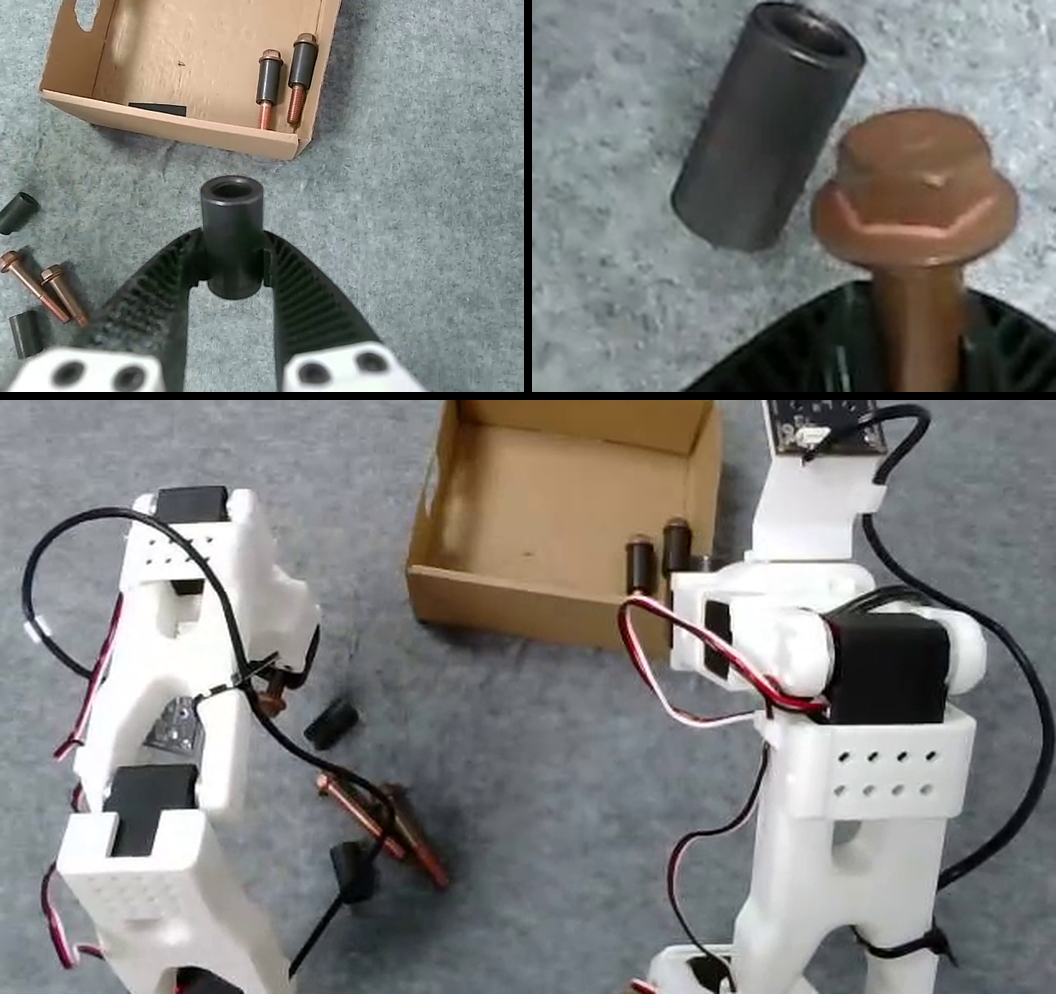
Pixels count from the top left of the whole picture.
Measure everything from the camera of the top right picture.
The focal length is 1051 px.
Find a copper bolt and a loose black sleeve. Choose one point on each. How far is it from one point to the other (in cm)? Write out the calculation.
Copper bolt: pixel (913, 184), depth ~ 10.9 cm
Loose black sleeve: pixel (767, 153), depth ~ 15.6 cm
Difference across the image ~ 2.3 cm
Depth difference = 15.6 - 10.9 = 4.7 cm
Straight-line distance = sqrt(difference across the image**2 + depth difference**2) = sqrt(2.3**2 + 4.7**2) = 5.2 cm
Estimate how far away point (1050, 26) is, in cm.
16.1
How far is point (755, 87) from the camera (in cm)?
15.3
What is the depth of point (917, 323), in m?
0.119
